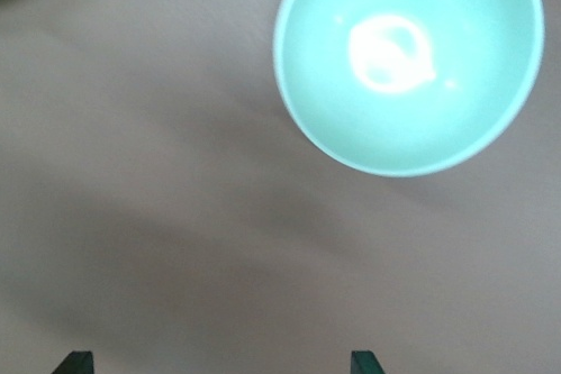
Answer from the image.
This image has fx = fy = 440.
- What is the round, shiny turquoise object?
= A bowl
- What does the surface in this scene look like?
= It is a plain, greyish-brown surface with soft, blurry shadows across it.
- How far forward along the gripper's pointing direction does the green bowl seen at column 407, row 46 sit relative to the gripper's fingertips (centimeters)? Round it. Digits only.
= 11
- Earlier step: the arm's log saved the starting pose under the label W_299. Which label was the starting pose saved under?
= W_299
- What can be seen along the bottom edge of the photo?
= Two dark tips, probably the gripper's fingers, poke in at the bottom edge.
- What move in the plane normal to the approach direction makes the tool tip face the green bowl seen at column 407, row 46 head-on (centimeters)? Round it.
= 10 right, then 14 up
